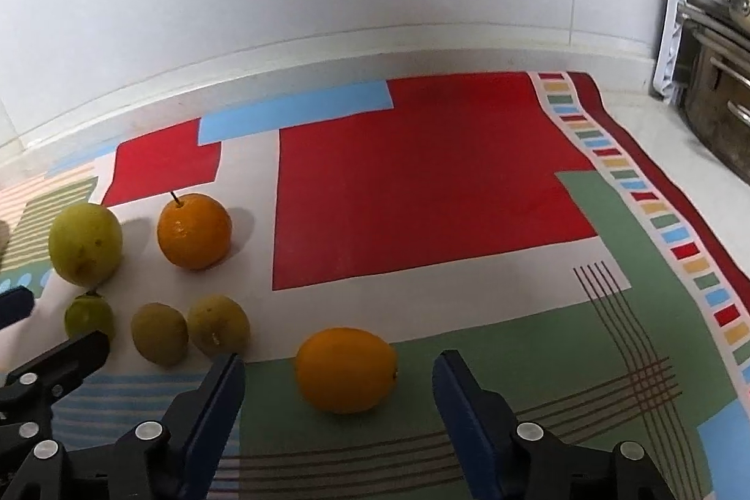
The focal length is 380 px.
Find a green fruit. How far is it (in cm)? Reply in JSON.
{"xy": [86, 232], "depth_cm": 17.4}
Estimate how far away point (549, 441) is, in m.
0.066
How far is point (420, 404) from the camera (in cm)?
13.1
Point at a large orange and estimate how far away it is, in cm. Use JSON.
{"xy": [195, 224], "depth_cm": 17.7}
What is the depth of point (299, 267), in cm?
18.7
